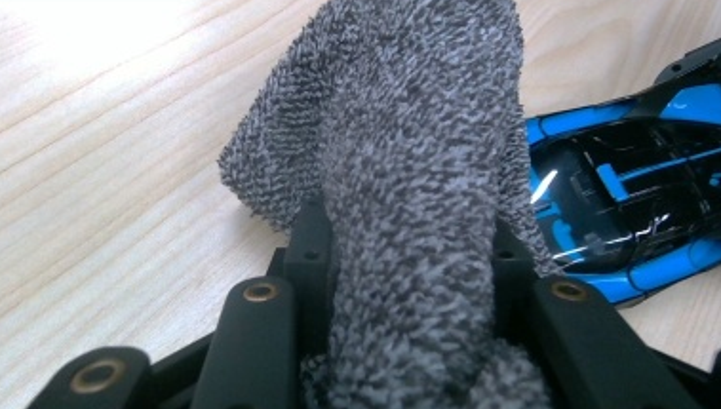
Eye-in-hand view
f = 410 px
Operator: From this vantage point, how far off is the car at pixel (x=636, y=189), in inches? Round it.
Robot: 5
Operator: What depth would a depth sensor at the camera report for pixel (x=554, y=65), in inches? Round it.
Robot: 7
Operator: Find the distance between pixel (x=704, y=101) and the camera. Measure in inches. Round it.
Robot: 6
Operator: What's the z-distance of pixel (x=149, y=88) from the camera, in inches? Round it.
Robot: 6
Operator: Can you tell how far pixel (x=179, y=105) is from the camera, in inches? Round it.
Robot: 6
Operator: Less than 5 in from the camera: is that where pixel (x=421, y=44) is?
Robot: yes
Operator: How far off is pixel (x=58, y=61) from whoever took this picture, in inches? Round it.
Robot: 6
